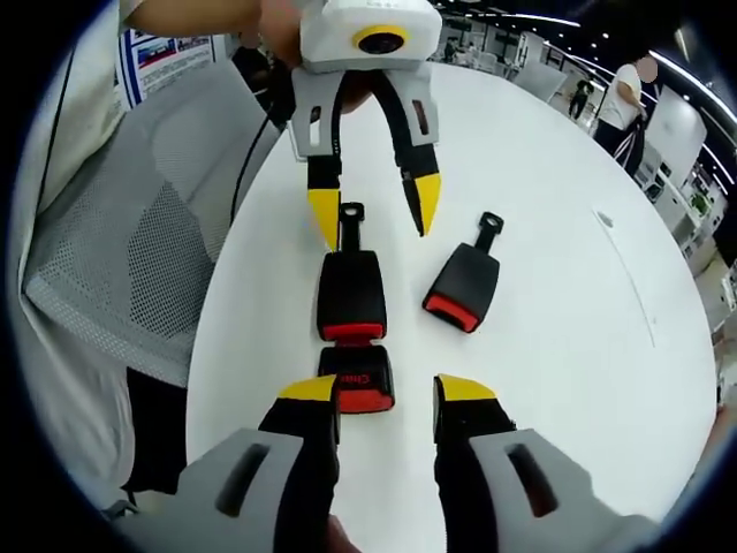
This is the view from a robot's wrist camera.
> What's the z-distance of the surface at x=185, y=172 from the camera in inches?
9.9 inches from the camera.
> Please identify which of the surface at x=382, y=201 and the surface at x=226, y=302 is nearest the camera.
Looks like the surface at x=226, y=302.
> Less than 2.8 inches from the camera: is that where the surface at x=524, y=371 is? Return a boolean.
false
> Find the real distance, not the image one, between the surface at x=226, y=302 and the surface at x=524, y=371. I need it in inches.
Close to 11.0 inches.
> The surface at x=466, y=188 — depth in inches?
About 11.9 inches from the camera.
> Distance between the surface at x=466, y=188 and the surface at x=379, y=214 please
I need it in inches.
~5.4 inches
